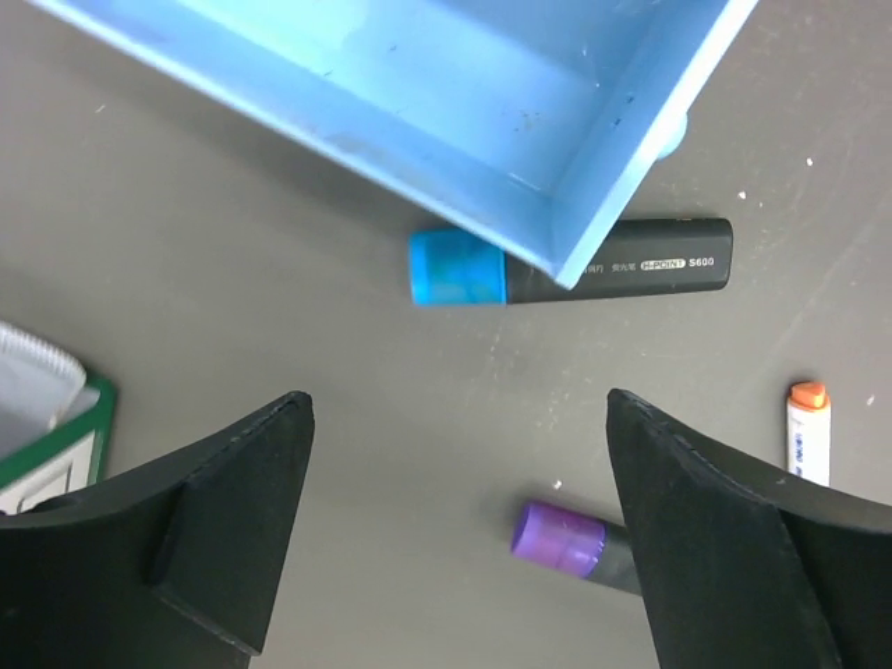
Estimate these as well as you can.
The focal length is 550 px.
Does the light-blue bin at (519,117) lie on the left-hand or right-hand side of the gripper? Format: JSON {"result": "right"}
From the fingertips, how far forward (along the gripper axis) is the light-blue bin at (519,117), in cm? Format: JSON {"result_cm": 8.5}
